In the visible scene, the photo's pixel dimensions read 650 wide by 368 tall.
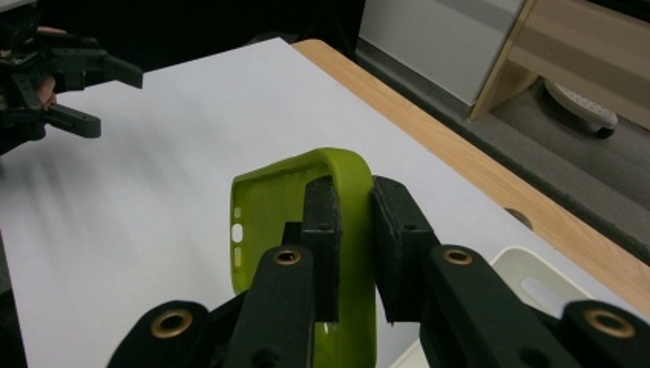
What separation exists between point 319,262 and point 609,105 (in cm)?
149.5

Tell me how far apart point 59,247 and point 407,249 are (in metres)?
0.401

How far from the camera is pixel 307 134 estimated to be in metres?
0.496

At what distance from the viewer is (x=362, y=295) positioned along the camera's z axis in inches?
3.59

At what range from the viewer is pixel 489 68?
55.25 inches

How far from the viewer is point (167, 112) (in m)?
0.500

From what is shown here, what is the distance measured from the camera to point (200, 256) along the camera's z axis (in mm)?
351

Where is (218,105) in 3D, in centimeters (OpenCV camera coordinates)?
(-16.7, -12.3, 52.4)

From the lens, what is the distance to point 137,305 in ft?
1.024

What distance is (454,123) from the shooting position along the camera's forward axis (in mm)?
1590

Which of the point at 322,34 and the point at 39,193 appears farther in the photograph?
the point at 322,34

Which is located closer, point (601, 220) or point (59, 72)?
point (59, 72)

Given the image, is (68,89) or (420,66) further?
(420,66)

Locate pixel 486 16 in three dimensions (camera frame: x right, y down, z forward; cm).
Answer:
(63.8, -65.8, 130.0)

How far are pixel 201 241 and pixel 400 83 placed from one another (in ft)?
5.268

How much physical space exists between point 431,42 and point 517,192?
1262mm

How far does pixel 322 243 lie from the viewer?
0.248ft

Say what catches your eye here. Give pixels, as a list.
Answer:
- bin (538, 282)
- case (264, 207)
